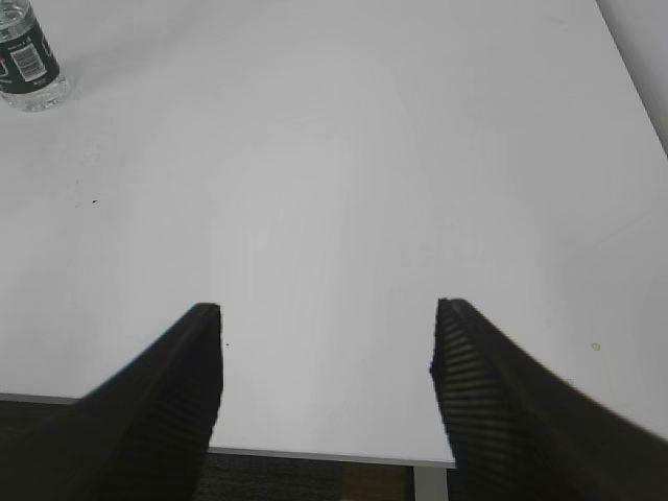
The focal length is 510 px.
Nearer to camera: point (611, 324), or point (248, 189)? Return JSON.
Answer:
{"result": "point (611, 324)"}
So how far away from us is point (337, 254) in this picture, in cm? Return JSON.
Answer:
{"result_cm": 36.2}
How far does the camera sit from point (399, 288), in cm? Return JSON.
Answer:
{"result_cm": 34.6}
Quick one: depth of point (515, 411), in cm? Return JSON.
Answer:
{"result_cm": 7.6}
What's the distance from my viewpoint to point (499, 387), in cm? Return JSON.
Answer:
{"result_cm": 8.3}
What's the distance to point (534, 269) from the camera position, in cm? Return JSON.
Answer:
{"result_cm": 35.7}
